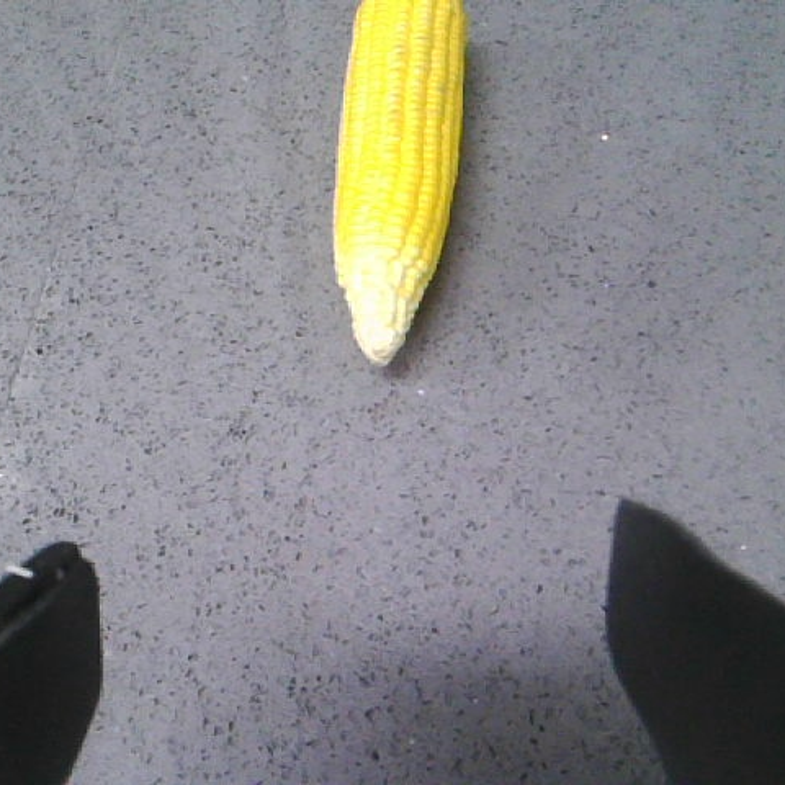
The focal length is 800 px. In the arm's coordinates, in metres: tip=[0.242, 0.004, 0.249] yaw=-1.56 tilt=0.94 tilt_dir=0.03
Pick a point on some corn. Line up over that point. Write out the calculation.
Corn: pixel (404, 80)
Where the gripper would land: (380, 749)
Offset right in the picture ~ 0.017 m
Offset up in the picture ~ 0.227 m
Picture right, in the arm's axes = (cos(yaw), sin(yaw)) = (cos(-1.56), sin(-1.56)) = (0.011, -1.000)
Picture up, in the arm's axes = (-sin(yaw), cos(yaw)) = (1.000, 0.011)
Move = offset right * picture right + offset up * picture up = 0.017 * (0.011, -1.000) + 0.227 * (1.000, 0.011) = (0.227, -0.015) m
Target = tip + move = (0.242, 0.004) + (0.227, -0.015) = (0.469, -0.011) m
Length of the move = sqrt(0.227**2 + (-0.015)**2) = 0.227 m
Lined up before moving (within 0.02 m)? 0.227 >= 0.02, so no
